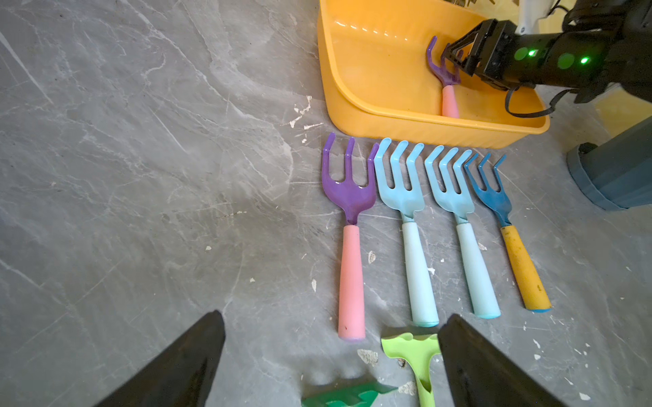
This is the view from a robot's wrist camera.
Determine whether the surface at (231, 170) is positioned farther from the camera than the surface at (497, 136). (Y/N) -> N
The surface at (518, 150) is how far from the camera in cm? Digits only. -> 41.7
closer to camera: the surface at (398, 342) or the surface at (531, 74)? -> surface at (398, 342)
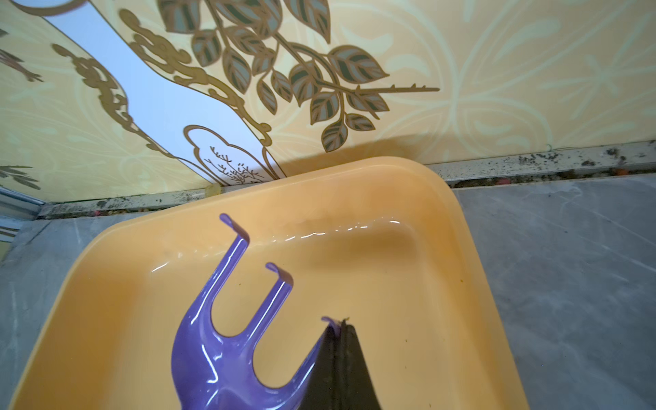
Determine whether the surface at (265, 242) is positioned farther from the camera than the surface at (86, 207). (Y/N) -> N
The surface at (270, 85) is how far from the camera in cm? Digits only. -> 18.5
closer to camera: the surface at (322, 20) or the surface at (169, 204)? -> surface at (322, 20)
